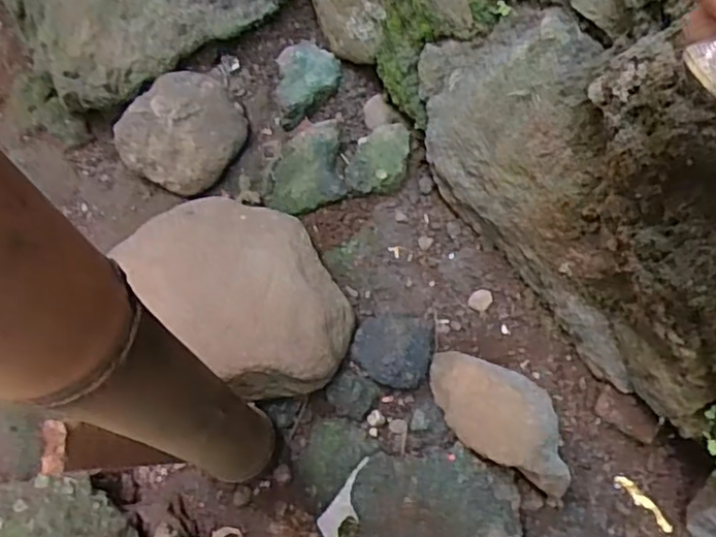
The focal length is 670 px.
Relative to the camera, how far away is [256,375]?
1.907 ft

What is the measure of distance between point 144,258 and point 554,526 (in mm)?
433

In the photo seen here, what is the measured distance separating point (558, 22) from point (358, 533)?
1.398 feet

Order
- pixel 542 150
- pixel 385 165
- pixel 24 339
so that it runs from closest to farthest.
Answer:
1. pixel 24 339
2. pixel 542 150
3. pixel 385 165

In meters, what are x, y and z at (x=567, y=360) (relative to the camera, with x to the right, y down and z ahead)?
(0.188, 0.083, 0.602)

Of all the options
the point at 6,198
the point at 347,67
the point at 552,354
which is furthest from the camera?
the point at 347,67

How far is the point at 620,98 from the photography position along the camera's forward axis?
14.68 inches

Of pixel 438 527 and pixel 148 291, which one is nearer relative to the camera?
pixel 438 527

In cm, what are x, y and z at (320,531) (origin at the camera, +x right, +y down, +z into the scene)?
(-3.2, 22.6, 58.0)

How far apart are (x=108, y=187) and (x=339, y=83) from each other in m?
0.30

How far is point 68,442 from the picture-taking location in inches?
15.41

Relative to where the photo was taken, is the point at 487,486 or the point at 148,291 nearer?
the point at 487,486

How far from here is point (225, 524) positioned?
60.7 centimetres

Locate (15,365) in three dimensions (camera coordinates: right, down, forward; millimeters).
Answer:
(-111, 31, 218)

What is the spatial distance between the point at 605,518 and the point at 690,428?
0.361ft

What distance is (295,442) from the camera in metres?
0.62

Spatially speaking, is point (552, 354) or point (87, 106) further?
point (87, 106)

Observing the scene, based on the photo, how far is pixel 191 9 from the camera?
0.78 metres

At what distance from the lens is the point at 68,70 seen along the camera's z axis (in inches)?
30.78

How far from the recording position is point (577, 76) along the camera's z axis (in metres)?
0.45

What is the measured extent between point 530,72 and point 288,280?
26.1cm

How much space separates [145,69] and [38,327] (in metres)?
0.64

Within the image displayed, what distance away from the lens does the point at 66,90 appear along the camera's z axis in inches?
30.54
